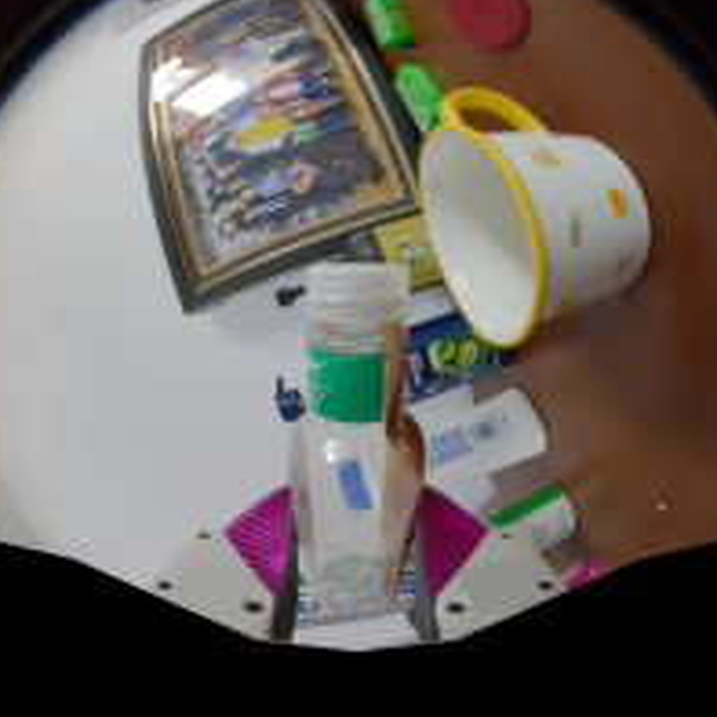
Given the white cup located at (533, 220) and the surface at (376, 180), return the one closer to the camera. white cup located at (533, 220)
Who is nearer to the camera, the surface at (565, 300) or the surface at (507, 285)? surface at (565, 300)
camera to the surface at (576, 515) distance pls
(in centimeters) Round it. 22
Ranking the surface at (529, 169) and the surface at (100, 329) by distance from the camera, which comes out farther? surface at (100, 329)
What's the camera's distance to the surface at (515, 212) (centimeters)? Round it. 13
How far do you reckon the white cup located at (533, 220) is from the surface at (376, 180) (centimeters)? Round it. 29
